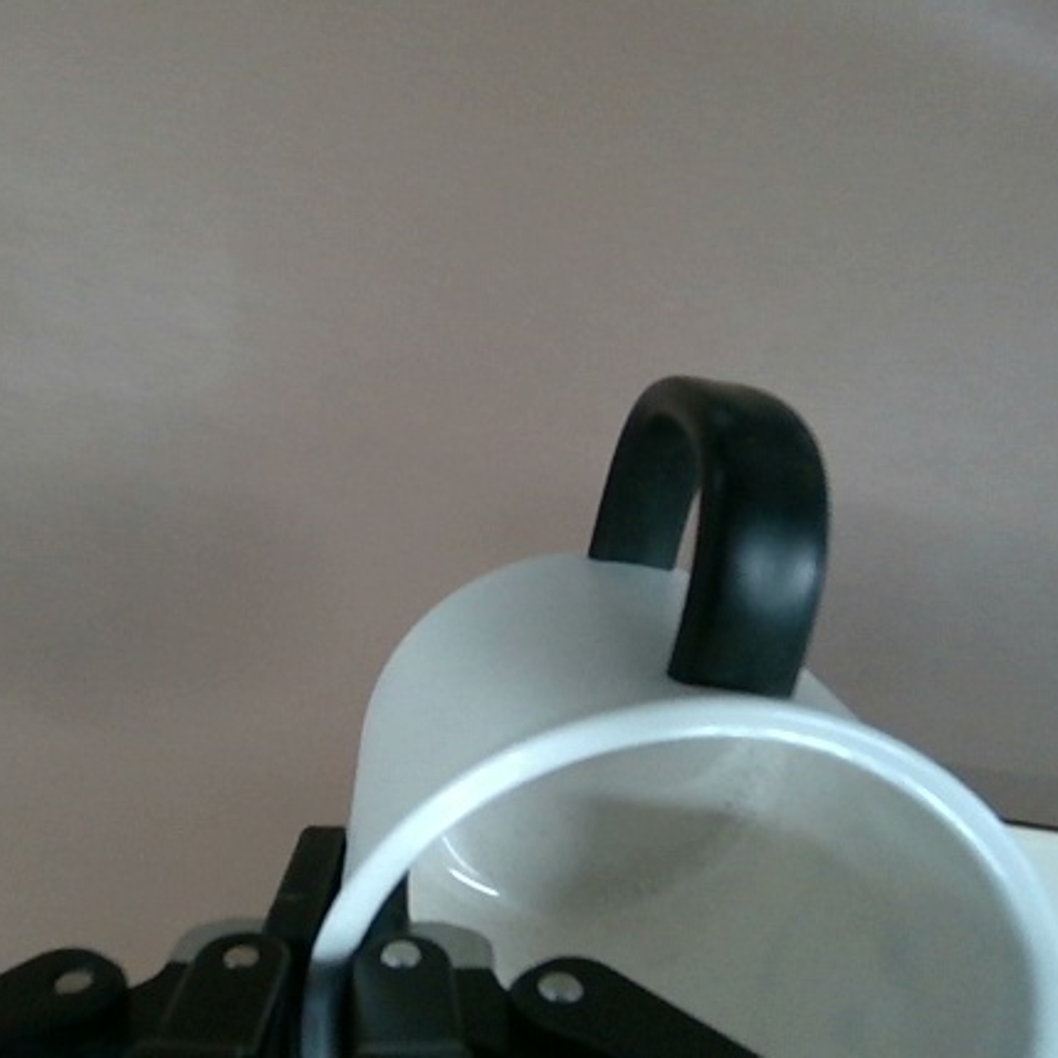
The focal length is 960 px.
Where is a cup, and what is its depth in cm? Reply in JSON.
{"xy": [693, 826], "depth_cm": 19.5}
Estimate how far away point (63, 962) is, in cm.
11.3
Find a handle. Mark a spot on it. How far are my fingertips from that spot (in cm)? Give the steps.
Where the fingertips would meet: pixel (348, 916), depth ~ 16.4 cm
Handle: pixel (723, 443), depth ~ 11.8 cm
Forward = object depth - fingertip depth = 11.8 - 16.4 = -4.6 cm
Right of the fingertips ~ 4.9 cm
Down from the fingertips ~ -7.6 cm
Straight-line distance = sqrt(forward**2 + right**2 + down**2) = sqrt((-4.6)**2 + 4.9**2 + (-7.6)**2) = 10.1 cm
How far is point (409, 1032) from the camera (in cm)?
10.2
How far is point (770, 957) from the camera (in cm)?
17.4
